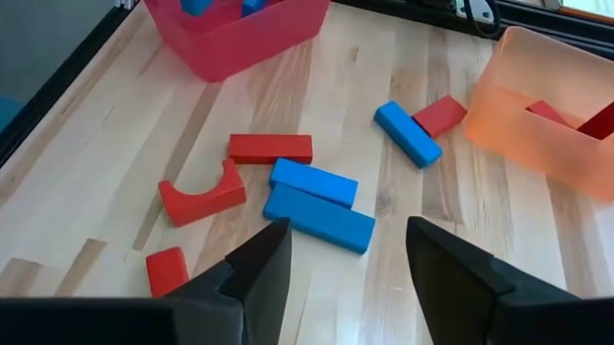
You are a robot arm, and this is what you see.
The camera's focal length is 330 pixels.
Weighing the point at (352, 312) against the point at (127, 15) for camera distance, the nearer is the point at (352, 312).
The z-distance from the camera to the point at (424, 174) is 31.7 cm.
The point at (269, 68) sits 37.0 cm from the camera.
Between the point at (94, 146) and the point at (127, 15), the distance is 18.8 cm.
The distance from the camera to the point at (145, 119) is 32.0 cm.
From where the picture was taken, the point at (54, 171) is about 28.3 cm away.
